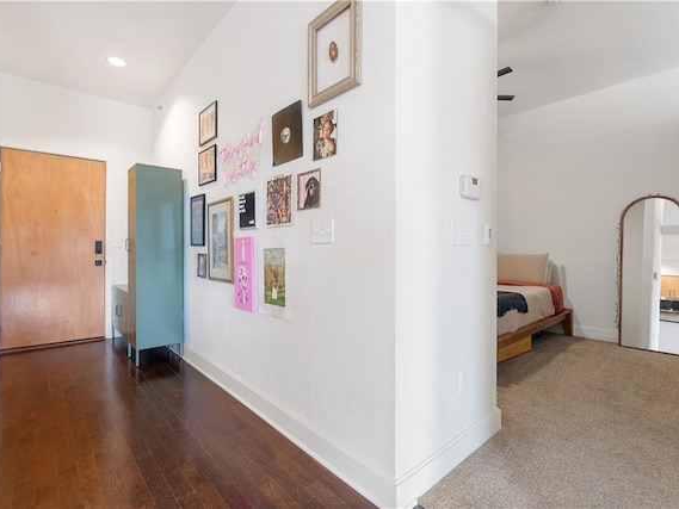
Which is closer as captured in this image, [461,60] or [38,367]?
[461,60]

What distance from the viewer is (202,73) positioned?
9.72 feet

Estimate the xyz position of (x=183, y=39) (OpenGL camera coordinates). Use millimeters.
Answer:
(-1297, 1780, -2886)

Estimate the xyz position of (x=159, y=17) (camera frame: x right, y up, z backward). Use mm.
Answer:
(-1350, 1777, -2604)

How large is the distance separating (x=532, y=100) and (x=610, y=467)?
3.95m

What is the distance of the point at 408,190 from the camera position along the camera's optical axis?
1.42m

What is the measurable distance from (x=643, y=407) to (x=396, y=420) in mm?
1928

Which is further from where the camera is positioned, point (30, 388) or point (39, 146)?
point (39, 146)

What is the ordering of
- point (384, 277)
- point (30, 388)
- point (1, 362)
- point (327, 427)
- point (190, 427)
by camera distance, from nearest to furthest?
point (384, 277), point (327, 427), point (190, 427), point (30, 388), point (1, 362)

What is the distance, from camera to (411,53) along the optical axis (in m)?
1.44

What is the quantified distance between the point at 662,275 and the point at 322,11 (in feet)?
13.2

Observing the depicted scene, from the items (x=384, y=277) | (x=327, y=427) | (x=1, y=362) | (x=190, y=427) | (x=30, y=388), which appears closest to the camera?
(x=384, y=277)

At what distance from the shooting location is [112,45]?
2.95m

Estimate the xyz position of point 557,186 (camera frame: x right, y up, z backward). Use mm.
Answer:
(2644, 825, -4267)

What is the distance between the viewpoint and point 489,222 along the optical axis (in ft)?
6.26

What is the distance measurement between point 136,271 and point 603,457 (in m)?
3.36

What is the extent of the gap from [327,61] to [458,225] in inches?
39.6

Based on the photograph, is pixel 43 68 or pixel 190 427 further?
pixel 43 68

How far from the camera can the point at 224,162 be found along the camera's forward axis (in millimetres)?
2607

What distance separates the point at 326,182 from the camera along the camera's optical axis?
5.47 ft

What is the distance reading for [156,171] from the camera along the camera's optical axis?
10.2 feet

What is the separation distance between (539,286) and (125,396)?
404cm

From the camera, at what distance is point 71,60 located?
317 cm
